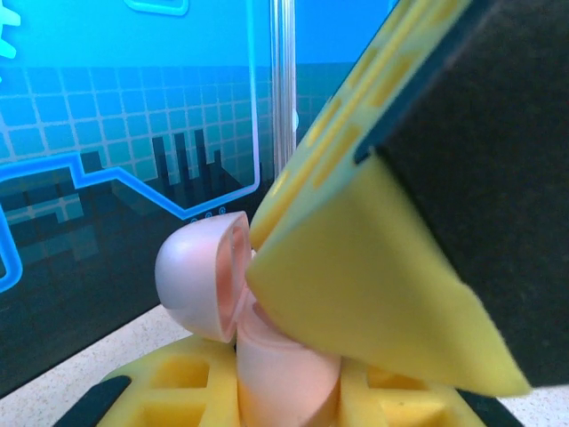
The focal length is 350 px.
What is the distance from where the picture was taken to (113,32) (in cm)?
47.6

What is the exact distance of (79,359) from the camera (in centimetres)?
51.0

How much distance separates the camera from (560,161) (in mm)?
27

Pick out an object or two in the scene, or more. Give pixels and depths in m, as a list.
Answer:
- pink case [205,271]: 0.057 m

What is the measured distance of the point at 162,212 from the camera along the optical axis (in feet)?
1.969

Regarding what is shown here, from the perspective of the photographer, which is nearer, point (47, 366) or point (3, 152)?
point (3, 152)

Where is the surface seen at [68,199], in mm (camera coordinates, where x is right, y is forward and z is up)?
(-298, 474, 18)

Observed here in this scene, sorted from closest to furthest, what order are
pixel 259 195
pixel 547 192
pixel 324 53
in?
pixel 547 192 → pixel 324 53 → pixel 259 195

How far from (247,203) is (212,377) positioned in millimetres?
720

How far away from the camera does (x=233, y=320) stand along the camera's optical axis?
6.4 centimetres

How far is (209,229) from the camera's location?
6.7cm

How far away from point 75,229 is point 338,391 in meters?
0.527

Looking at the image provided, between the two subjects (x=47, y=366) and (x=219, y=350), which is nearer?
(x=219, y=350)

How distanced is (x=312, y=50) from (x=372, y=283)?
75.0cm

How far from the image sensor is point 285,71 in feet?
2.395

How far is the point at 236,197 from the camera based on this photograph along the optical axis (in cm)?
74.2

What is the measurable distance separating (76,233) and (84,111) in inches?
6.73

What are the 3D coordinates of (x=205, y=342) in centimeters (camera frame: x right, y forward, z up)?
(-1.6, 7.1, -2.6)
